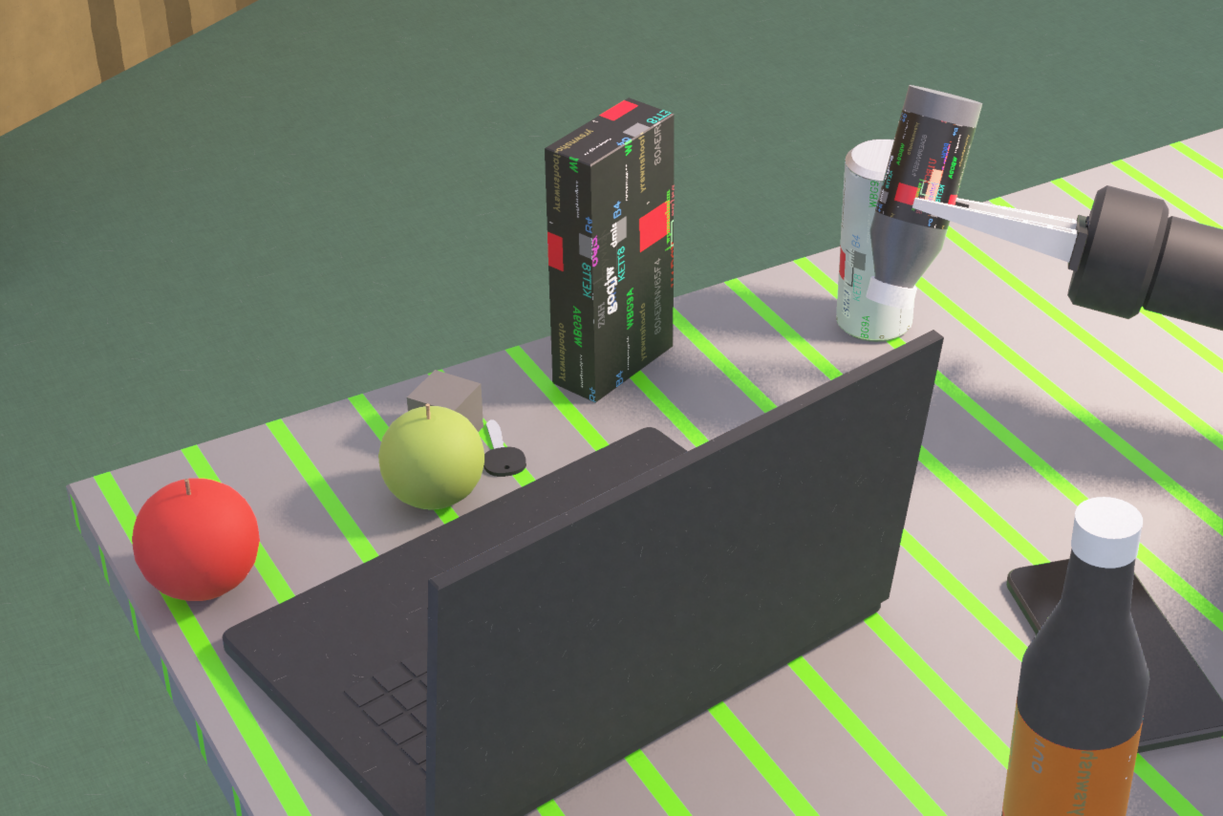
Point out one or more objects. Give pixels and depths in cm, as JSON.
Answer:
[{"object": "bottle", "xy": [1083, 679], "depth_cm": 101.0}, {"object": "box", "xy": [611, 246], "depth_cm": 140.2}]

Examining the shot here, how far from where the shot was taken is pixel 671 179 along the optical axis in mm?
1430

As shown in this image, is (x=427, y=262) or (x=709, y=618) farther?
(x=427, y=262)

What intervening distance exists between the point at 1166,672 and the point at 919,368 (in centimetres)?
23.7

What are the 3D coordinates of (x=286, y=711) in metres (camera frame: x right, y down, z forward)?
(-0.181, 0.168, 1.214)

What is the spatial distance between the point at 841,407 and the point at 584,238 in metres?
0.315

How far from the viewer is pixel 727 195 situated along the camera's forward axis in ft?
11.657

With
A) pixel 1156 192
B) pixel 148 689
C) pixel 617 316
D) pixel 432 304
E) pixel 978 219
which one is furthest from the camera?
pixel 432 304

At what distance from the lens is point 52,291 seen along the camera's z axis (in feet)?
10.965

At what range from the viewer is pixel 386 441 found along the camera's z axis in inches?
52.92

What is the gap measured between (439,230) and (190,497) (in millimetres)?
2230

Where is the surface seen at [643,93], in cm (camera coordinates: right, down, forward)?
(5.6, -55.4, 384.5)

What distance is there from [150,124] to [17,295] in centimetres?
55.3

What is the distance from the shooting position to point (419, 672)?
1.227 m

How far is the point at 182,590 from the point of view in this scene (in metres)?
1.269

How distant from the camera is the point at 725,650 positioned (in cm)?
119.0

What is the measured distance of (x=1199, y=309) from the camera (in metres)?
1.332

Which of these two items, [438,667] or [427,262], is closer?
[438,667]
